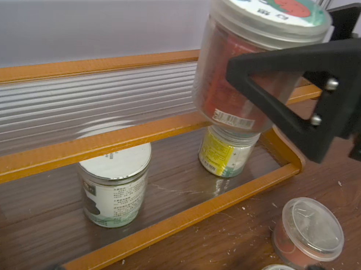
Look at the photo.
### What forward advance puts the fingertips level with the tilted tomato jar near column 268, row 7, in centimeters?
12.9 cm ahead.

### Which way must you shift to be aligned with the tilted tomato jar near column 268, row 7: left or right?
That's right.

